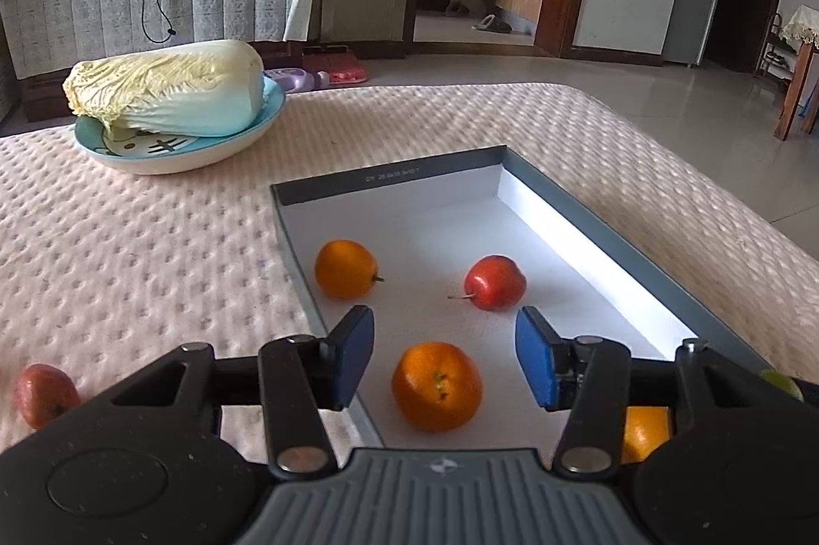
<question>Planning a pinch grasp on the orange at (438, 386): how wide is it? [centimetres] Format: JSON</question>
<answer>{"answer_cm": 3.8}</answer>
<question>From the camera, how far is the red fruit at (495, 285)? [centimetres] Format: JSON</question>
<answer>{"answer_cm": 24.6}</answer>
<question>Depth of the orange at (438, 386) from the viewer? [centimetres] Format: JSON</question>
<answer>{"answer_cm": 18.4}</answer>
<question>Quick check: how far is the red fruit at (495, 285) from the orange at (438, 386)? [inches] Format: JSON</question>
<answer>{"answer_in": 3.0}</answer>
